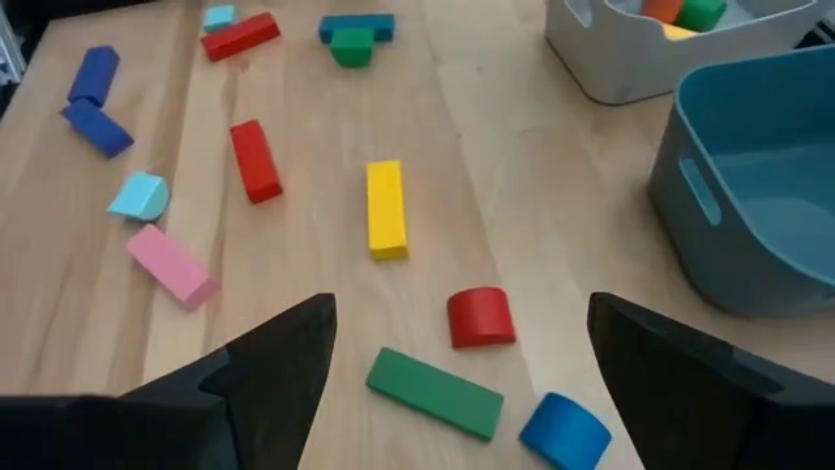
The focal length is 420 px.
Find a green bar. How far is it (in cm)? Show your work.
Position in the image: (433, 391)
Endpoints: (373, 364), (498, 420)
Apparent span = √((498 - 373)² + (420 - 364)²) = 137 px
Real span ≈ 7.4 cm
Distance from the camera = focal length × real span / apparent span = 420 × 7.4 / 137 = 22.7 cm
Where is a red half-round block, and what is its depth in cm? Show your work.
Position in the image: (482, 317)
Endpoints: (449, 321), (510, 313)
Apparent span = √((510 - 449)² + (321 - 313)²) = 62 px
Real span ≈ 3.6 cm
Distance from the camera = focal length × real span / apparent span = 420 × 3.6 / 62 = 24.4 cm
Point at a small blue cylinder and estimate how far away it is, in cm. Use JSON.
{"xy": [565, 428], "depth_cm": 20.9}
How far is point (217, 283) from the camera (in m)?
0.29
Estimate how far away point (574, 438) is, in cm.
20.6
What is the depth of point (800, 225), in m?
0.27
